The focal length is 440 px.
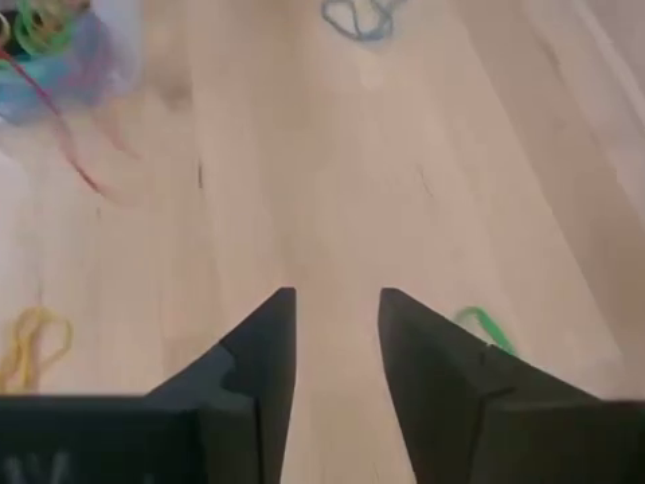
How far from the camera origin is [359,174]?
0.33 metres

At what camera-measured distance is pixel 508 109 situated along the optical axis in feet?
1.10

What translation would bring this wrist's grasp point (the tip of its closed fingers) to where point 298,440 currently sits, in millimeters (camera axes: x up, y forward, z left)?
(-104, 160, 18)

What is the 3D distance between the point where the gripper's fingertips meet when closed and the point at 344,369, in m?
0.18

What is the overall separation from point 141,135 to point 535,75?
0.32 meters

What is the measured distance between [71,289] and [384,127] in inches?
10.66

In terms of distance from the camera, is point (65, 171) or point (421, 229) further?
point (65, 171)

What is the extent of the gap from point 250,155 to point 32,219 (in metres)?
0.19

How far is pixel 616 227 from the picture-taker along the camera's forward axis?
0.976ft

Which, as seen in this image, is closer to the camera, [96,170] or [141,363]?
[141,363]

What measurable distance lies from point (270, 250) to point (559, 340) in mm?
194

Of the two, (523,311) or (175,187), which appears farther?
(175,187)

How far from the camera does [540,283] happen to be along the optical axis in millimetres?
290

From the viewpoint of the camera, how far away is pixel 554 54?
1.146 feet

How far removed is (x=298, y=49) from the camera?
1.242 feet

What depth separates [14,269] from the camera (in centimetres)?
33.2

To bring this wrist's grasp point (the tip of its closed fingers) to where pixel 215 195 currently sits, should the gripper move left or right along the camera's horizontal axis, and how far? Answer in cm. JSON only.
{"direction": "left", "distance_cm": 8.6}

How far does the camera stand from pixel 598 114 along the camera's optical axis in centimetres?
32.7

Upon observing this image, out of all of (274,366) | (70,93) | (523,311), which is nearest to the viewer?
(274,366)

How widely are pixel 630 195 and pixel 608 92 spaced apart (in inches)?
3.31

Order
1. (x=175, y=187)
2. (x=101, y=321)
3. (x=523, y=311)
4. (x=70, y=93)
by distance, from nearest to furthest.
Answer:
(x=523, y=311)
(x=101, y=321)
(x=175, y=187)
(x=70, y=93)

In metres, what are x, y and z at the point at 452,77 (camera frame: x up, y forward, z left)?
(0.130, 0.352, -0.102)

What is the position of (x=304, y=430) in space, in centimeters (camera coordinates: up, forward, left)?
(-11.7, 27.1, 1.2)

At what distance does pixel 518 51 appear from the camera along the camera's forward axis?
354 mm

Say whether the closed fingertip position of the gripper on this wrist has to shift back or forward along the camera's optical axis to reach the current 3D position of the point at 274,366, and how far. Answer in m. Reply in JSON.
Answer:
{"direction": "back", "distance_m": 0.035}

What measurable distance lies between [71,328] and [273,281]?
154 mm

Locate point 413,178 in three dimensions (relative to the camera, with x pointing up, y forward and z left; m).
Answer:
(0.047, 0.324, -0.065)
